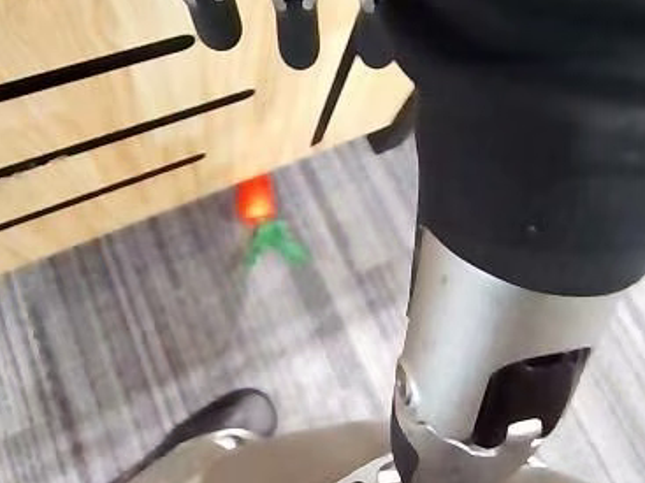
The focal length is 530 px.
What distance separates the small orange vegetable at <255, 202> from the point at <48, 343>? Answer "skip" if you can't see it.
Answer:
26.6 cm
